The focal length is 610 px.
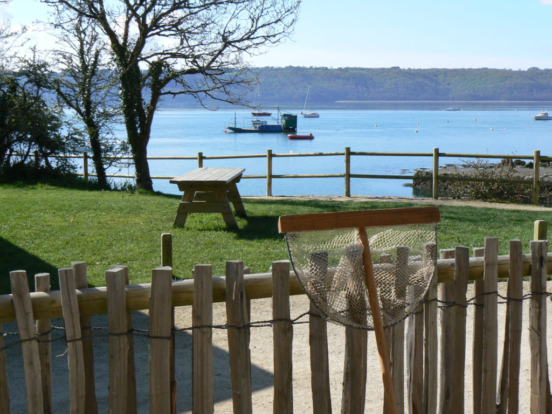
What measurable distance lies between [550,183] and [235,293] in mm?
13078

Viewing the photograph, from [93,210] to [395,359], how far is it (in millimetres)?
8950

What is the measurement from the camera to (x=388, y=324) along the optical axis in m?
2.59

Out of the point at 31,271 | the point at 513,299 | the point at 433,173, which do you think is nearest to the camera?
the point at 513,299

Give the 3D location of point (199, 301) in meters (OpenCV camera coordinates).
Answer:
(-0.32, 0.39, 2.53)

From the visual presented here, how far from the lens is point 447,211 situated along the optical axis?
11477 mm

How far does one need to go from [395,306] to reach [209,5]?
1417cm

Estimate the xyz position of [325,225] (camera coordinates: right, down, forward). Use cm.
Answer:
(19, 7, 232)

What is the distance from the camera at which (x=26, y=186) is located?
14.7 metres

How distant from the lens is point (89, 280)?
6344 millimetres

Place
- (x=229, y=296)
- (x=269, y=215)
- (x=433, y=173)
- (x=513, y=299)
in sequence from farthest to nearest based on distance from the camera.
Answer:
(x=433, y=173) → (x=269, y=215) → (x=513, y=299) → (x=229, y=296)

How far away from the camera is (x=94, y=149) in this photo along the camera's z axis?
17188mm

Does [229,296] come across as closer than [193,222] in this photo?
Yes

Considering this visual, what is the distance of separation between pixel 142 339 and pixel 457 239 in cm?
501

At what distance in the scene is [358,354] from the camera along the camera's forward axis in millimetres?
2748

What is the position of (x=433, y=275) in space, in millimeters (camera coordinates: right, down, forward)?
(715, 310, 2771)

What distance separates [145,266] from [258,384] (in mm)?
3302

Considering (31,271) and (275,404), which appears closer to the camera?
(275,404)

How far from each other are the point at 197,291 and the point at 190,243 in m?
5.84

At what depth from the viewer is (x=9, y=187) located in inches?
562

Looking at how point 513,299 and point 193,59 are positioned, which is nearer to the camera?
point 513,299

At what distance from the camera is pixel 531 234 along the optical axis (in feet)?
29.3

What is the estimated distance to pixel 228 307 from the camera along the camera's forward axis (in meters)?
2.59
